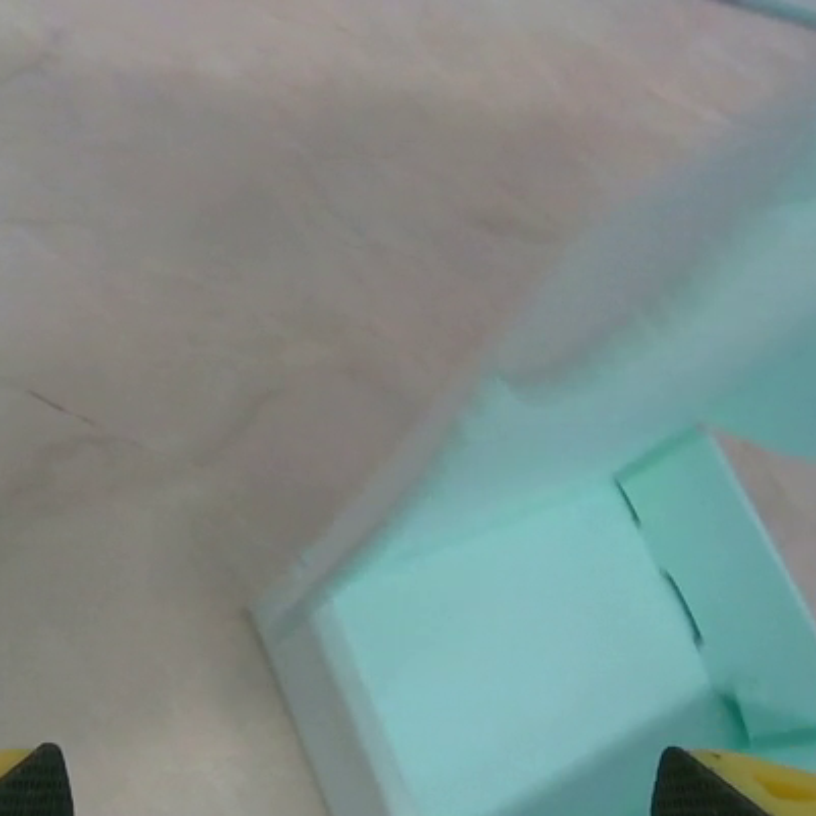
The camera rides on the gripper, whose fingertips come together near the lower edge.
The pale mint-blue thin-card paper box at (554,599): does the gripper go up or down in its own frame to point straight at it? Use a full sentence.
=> In the gripper's frame, pointing straight at the pale mint-blue thin-card paper box at (554,599) requires the gripper to move down.
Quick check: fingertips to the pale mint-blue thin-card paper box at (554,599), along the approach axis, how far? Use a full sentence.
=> The forward distance from the fingertips along the approach axis to the pale mint-blue thin-card paper box is 14.6 centimetres.
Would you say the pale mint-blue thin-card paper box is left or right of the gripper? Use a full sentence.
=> Compared with the jaws, the pale mint-blue thin-card paper box is off to the right.
